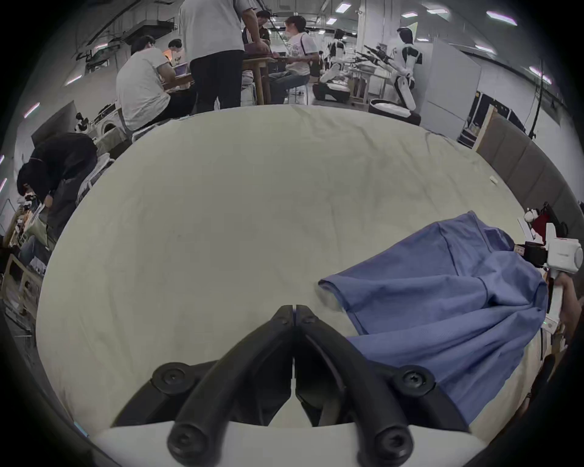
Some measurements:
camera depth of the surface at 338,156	33.3 centimetres
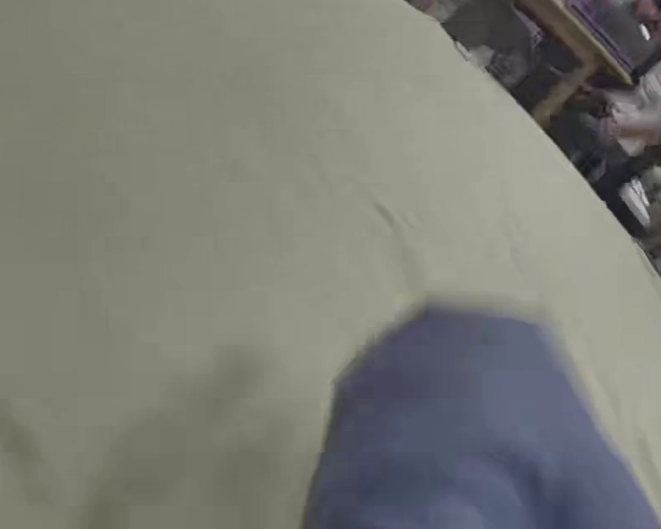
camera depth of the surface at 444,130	50.1 centimetres
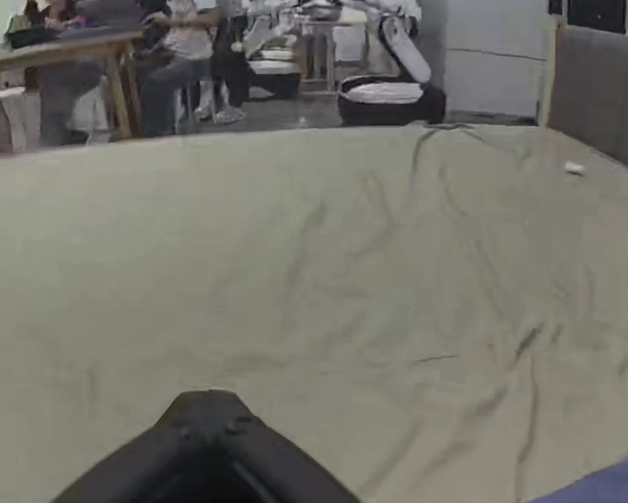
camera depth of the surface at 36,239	54.2 centimetres
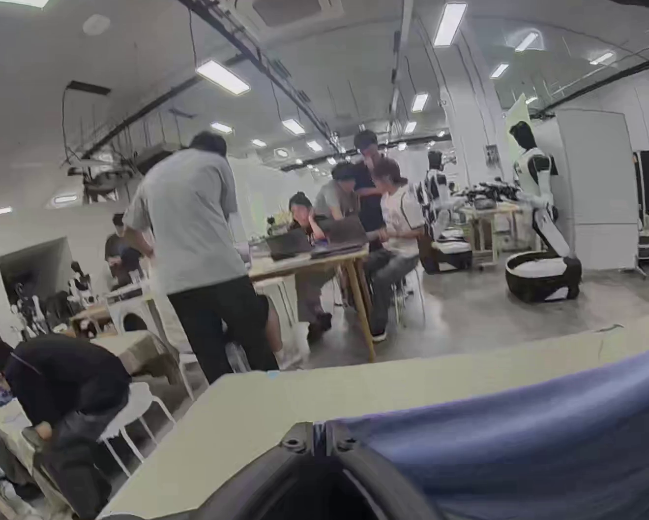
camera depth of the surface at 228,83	363.6 centimetres
